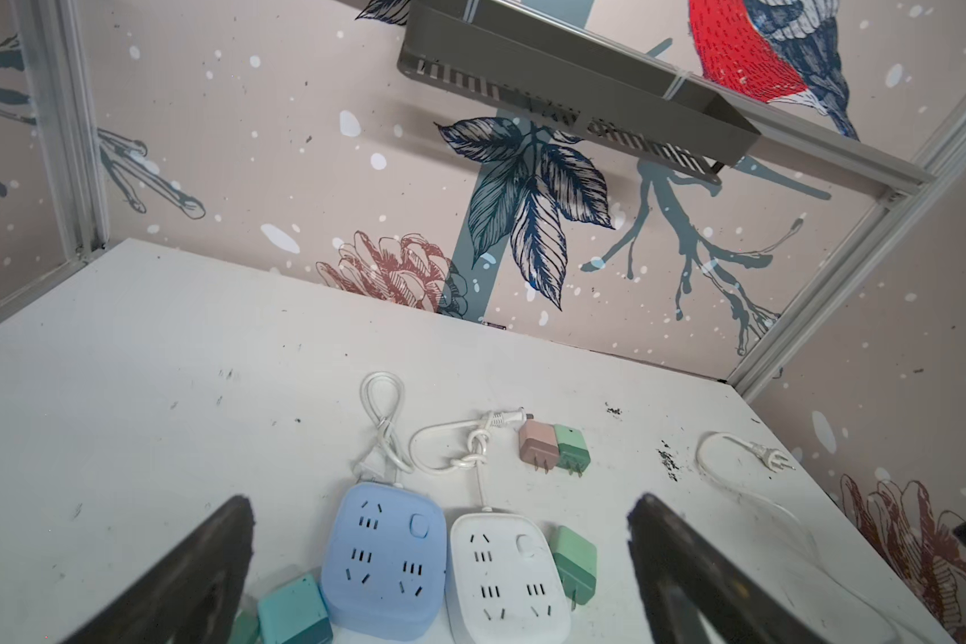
In the gripper's frame, the teal plug at 295,621 sits relative to its pointing line, up or down, at 0.22 m down.
The off-center distance of the green plug at 572,550 from the gripper centerline is 0.13 m to the right.
Depth aside, aligning with the white power strip at 507,602 needs a move of 0.06 m to the right and 0.26 m down.
The sideways correction needed to align the end effector with the teal plug at 295,621 is 0.10 m to the left.
The white power strip at 507,602 lies ahead of the gripper tips, along the gripper axis, by 0.11 m.
